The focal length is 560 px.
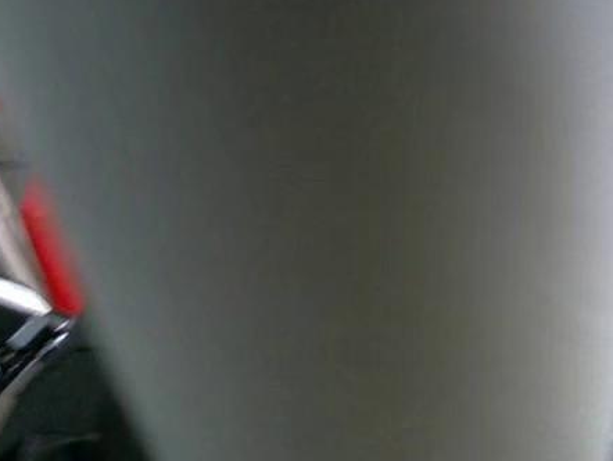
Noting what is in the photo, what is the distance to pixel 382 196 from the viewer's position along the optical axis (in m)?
0.047

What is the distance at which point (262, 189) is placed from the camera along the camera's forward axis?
47 millimetres

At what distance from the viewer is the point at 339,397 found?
5.7 cm

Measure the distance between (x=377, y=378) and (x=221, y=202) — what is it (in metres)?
0.023

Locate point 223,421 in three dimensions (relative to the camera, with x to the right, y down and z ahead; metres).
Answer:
(-0.009, 0.021, 0.061)

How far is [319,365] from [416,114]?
1.01 inches

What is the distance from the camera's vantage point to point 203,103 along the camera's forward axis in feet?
0.143

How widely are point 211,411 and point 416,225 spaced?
3.1 cm

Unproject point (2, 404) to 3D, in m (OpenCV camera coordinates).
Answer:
(-0.075, 0.043, 0.133)

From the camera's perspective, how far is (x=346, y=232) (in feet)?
0.158

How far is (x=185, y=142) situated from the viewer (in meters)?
0.046

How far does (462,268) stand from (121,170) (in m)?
0.032

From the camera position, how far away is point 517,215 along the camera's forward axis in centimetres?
5.0

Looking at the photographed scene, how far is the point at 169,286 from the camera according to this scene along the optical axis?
0.175ft

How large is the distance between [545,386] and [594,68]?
0.104 feet

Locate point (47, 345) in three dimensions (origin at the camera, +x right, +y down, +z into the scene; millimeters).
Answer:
(-68, 30, 143)

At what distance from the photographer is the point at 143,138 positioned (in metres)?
0.046
